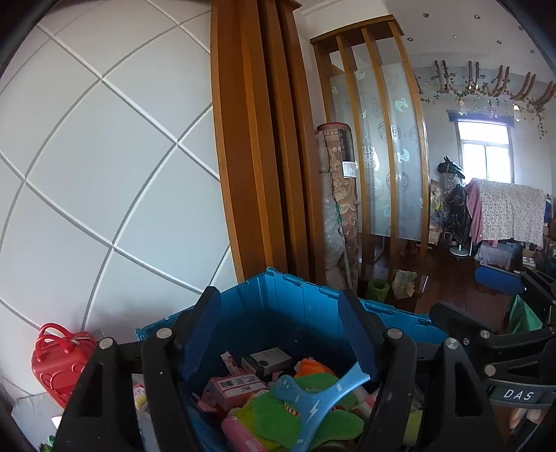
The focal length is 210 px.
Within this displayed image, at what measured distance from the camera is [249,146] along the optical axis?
73.7 cm

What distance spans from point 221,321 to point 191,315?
1.494ft

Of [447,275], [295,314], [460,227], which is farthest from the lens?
[460,227]

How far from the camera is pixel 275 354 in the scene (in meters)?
0.569

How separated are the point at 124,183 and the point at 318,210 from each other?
0.844 metres

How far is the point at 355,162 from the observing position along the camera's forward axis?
4.061ft

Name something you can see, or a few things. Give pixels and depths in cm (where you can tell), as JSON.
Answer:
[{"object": "blue plastic crate", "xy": [295, 306], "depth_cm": 52.6}, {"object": "red toy case", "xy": [59, 358]}, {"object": "green mat roll", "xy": [377, 290], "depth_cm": 120.3}, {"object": "dark box", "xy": [268, 360], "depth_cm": 53.8}]

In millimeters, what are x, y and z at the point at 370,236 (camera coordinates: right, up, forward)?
(647, -7, 1391)

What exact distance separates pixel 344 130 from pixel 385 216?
60.7cm

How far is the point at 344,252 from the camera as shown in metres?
1.178

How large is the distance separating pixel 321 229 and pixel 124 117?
3.253 ft

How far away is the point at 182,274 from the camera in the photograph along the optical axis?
0.726 m

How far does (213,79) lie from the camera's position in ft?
1.998

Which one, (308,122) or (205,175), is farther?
(308,122)

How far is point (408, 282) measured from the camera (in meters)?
1.194

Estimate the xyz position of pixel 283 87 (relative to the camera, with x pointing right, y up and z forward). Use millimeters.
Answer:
(28, 635, 759)

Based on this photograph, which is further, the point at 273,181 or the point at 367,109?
the point at 367,109

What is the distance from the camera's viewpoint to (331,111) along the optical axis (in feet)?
4.165
